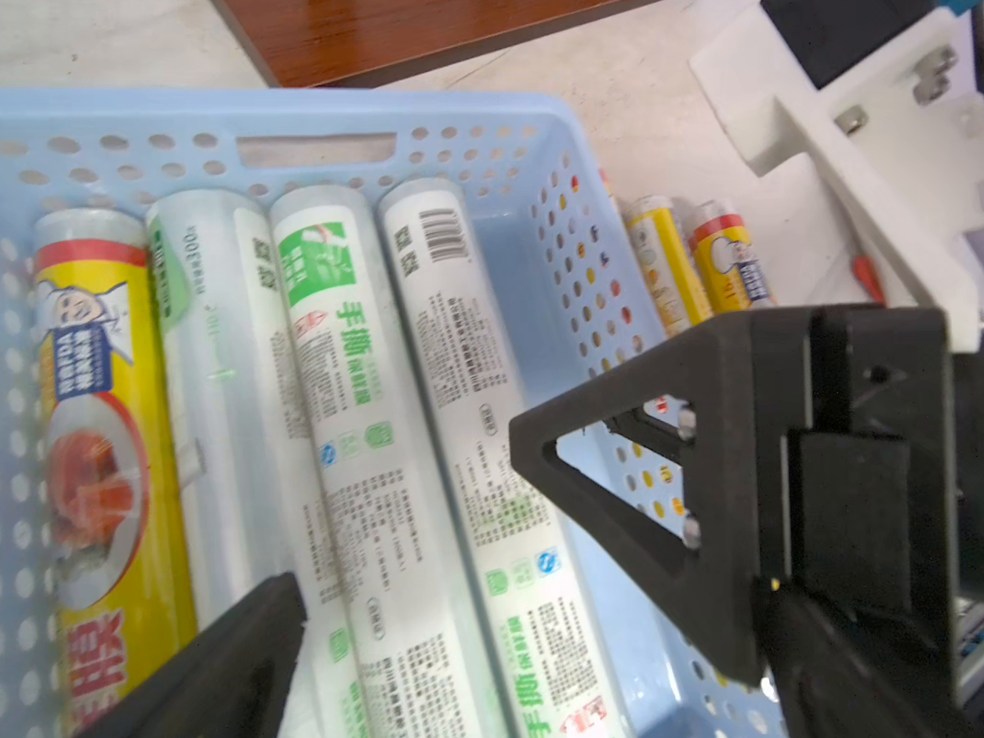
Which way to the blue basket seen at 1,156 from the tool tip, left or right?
left
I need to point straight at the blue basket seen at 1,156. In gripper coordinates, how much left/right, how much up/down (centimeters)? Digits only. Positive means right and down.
-19, -6
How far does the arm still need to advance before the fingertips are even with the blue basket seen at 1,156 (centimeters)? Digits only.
12
